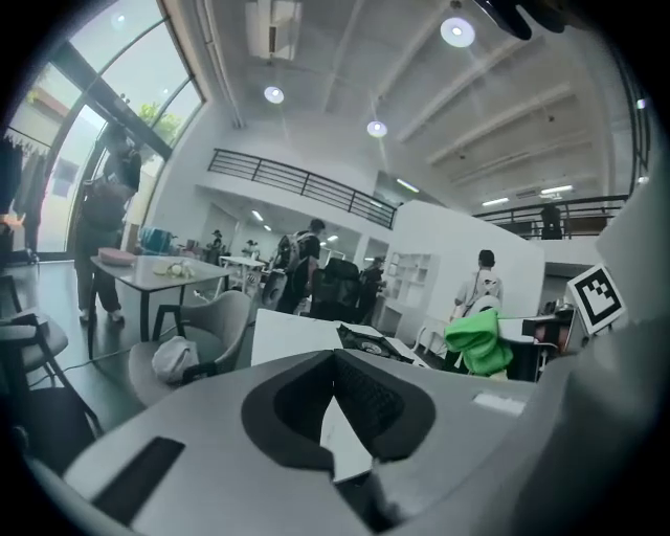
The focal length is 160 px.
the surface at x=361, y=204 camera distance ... 4.63 meters
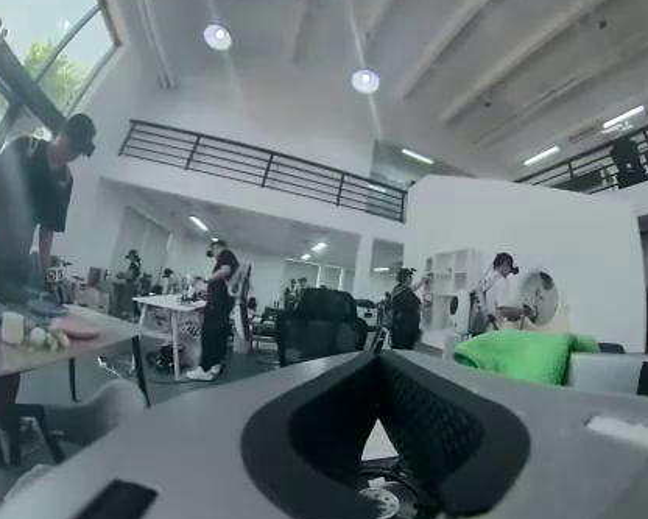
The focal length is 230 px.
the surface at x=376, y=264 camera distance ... 4.79 meters
